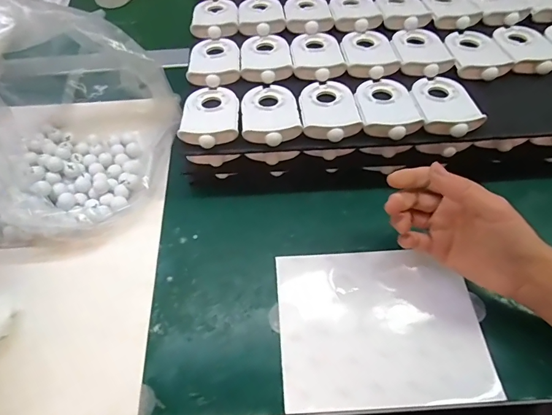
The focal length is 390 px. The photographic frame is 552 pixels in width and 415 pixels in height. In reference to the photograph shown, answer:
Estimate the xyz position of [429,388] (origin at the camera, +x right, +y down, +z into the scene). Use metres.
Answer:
(0.123, 0.145, 0.313)

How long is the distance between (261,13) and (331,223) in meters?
0.297

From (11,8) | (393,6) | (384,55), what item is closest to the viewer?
(11,8)

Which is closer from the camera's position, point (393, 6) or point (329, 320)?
point (329, 320)

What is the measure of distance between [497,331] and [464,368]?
0.167 feet

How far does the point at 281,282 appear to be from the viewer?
36.8 centimetres

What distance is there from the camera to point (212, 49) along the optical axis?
47.4 centimetres

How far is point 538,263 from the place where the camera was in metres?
0.288

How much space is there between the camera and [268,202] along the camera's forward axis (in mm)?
425

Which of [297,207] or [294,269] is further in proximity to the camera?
[297,207]

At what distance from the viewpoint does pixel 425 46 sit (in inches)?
18.03

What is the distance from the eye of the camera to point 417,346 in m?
0.328

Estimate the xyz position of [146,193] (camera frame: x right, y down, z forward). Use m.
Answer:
(-0.140, -0.015, 0.424)

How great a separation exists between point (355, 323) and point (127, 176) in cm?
28.8

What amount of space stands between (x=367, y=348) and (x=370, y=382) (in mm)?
27

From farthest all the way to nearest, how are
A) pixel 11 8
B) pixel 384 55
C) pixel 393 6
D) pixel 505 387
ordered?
pixel 393 6
pixel 384 55
pixel 11 8
pixel 505 387

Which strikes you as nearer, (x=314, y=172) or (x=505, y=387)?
(x=505, y=387)

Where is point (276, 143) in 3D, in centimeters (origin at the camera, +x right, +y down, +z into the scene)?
(0.1, -6.2, 37.9)

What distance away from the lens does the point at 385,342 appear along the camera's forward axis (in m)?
0.330

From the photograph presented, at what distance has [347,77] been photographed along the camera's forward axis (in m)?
0.445

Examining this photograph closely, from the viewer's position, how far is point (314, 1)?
1.731ft

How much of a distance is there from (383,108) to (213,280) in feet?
0.799

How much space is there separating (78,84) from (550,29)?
61.1cm
